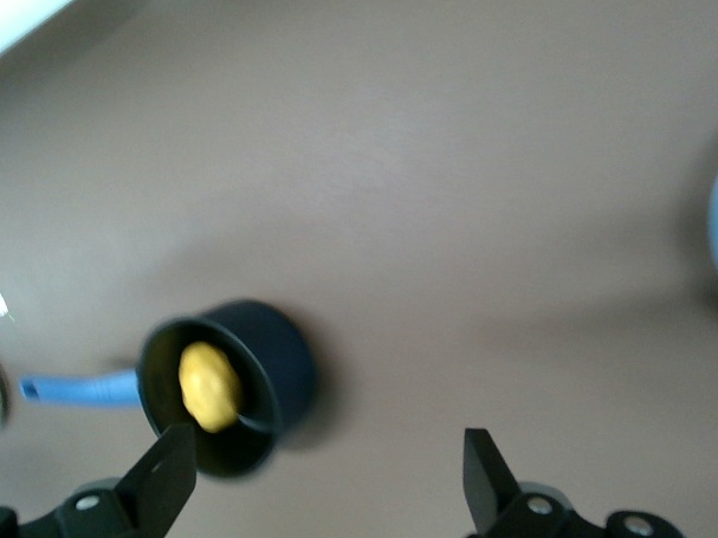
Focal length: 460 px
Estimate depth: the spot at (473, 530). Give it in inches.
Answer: 17.7 in
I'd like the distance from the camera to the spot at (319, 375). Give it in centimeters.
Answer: 48.5 cm
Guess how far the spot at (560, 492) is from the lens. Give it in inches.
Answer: 16.0 in
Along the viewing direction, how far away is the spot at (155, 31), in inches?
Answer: 18.8 in
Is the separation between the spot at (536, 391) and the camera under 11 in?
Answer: Nope
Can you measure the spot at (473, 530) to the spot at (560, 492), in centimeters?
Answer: 9.9 cm
